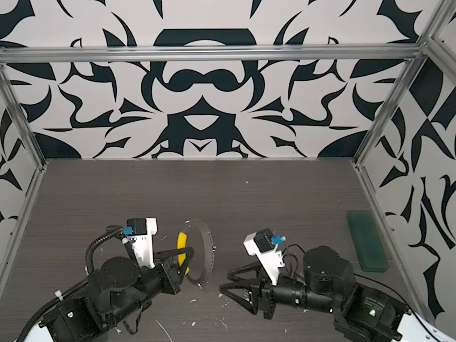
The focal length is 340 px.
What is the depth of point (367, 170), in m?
1.26
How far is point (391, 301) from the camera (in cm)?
52.0
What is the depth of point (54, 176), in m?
1.24
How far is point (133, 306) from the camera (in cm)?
56.1
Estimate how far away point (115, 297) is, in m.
0.50
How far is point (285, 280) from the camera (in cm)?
59.0
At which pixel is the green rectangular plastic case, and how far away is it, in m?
(365, 230), 1.034 m
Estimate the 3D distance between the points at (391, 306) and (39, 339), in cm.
52.8
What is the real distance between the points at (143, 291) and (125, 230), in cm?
10.8
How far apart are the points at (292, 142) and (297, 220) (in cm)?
32.2
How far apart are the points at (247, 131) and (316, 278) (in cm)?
75.7
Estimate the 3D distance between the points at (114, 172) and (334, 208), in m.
0.77
